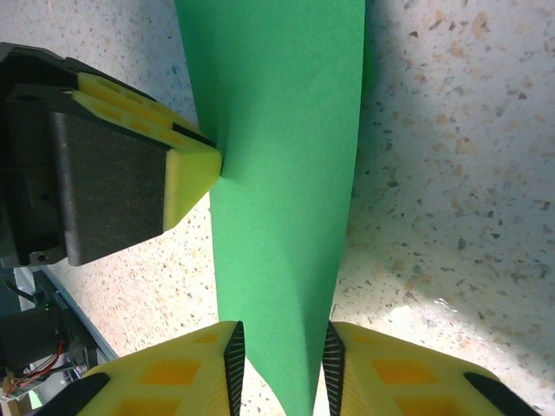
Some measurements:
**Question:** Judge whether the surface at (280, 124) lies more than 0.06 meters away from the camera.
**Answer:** yes

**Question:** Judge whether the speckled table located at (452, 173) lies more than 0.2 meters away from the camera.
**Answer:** no

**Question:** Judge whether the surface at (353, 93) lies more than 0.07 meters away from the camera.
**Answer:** yes

